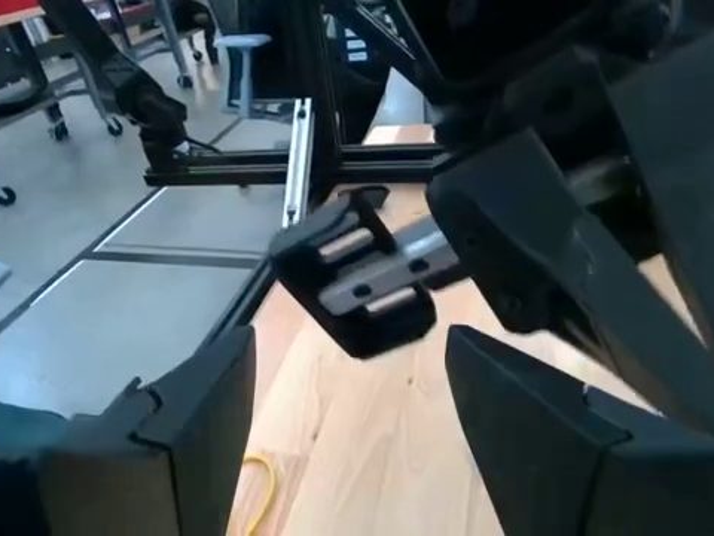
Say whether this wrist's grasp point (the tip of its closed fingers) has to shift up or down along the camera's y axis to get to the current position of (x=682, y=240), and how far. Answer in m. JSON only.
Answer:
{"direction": "up", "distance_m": 0.023}

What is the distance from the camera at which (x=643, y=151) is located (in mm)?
98

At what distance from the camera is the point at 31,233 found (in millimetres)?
2525

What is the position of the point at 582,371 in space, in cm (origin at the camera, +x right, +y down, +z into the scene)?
(14.3, 6.6, 32.2)

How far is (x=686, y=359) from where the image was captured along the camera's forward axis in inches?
3.44

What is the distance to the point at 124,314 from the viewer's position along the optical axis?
1805 mm

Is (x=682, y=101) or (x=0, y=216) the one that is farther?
(x=0, y=216)

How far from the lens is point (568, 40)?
0.417 ft

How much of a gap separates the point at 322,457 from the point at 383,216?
285 mm

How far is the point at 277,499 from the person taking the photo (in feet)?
0.888

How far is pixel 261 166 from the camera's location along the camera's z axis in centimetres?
63.5

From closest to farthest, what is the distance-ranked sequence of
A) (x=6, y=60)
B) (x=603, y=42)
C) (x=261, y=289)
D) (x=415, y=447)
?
(x=603, y=42)
(x=415, y=447)
(x=261, y=289)
(x=6, y=60)

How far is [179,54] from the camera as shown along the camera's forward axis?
13.948 feet

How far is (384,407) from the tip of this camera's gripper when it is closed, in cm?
21.8

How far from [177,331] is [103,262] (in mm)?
769

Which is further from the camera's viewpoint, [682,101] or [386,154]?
[386,154]

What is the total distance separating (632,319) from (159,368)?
1637 mm

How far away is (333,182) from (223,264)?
152.3cm

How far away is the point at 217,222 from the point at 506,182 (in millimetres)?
2355

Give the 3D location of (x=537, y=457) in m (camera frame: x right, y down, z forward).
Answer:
(0.027, 0.028, 0.075)

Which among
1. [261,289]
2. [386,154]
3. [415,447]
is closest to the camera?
[415,447]

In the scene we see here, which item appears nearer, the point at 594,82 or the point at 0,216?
the point at 594,82

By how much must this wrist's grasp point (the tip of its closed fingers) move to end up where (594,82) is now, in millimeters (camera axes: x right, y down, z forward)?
(51, -59, 0)

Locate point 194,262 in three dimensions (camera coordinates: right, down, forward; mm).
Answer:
(-712, -22, 2051)

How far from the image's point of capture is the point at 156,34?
4365 mm

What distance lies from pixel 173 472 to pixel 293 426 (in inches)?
10.49

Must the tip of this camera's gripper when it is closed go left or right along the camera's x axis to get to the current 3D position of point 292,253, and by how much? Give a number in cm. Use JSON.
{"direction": "left", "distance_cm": 2.0}
